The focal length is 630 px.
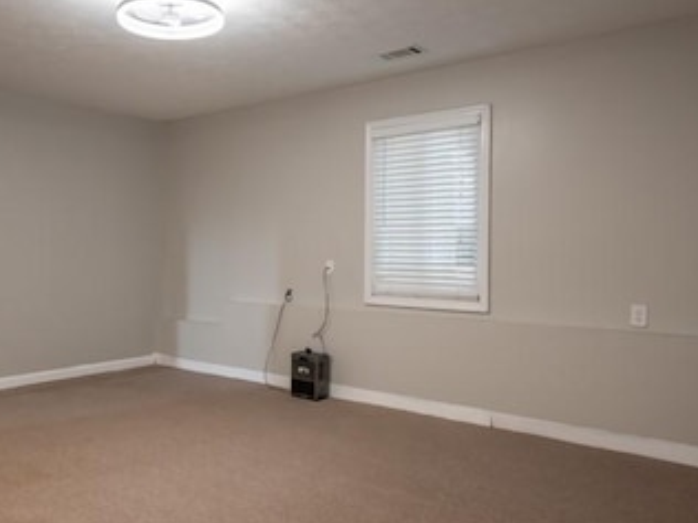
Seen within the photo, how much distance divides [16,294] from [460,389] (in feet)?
12.0

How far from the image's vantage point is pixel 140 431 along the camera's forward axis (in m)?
3.95

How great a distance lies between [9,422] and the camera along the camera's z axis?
4.02 metres

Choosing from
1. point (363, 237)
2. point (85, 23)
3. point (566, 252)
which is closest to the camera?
point (85, 23)

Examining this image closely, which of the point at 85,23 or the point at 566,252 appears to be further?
the point at 566,252

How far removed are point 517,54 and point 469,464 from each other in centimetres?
266

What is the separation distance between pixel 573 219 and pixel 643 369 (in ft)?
3.24

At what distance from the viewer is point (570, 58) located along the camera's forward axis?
4.18 m

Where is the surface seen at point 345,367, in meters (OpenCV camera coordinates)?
(-0.05, 0.85, 5.11)

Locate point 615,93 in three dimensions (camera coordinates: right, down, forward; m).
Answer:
(1.60, -1.03, 4.04)

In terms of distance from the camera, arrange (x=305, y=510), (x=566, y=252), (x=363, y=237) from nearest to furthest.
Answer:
(x=305, y=510)
(x=566, y=252)
(x=363, y=237)

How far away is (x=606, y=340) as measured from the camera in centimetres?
403

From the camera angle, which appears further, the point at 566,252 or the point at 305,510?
the point at 566,252

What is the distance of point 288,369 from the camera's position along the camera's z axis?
5.44m

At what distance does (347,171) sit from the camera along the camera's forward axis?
16.9ft

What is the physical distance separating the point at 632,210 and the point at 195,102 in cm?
362

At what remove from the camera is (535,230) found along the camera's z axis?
431 cm

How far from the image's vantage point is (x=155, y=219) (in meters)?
6.31

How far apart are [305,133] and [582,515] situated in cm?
357

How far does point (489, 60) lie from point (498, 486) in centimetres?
278

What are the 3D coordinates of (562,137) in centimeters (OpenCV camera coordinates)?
(134, -80, 421)

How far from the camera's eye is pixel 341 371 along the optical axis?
16.9 ft

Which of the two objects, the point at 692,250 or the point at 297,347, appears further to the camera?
the point at 297,347
